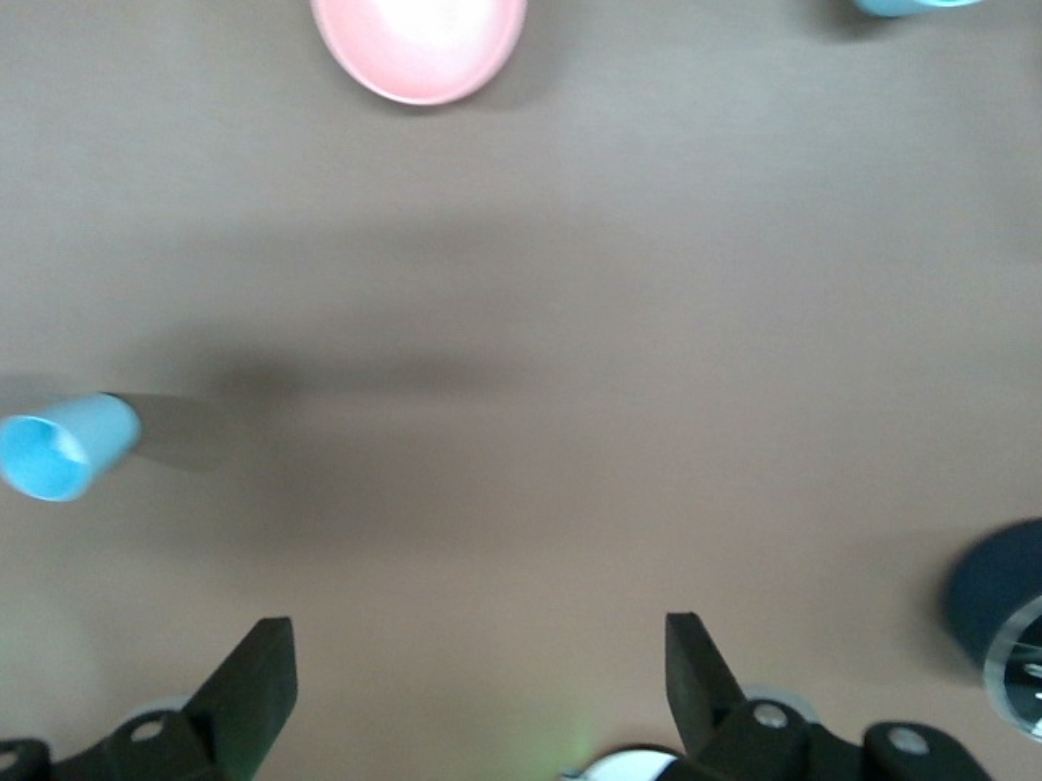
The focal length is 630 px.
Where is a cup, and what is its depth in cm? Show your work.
Pixel: (56, 448)
Endpoints: (58, 404), (83, 492)
Size in the image = √((83 - 58)² + (492 - 404)²) = 91 px
Physical size ≈ 7.8 cm
Distance = focal length × physical size / size in the image = 630 × 7.8 / 91 = 54.0 cm
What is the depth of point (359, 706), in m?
0.697
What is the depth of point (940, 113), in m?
0.445
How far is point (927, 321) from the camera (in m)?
0.495
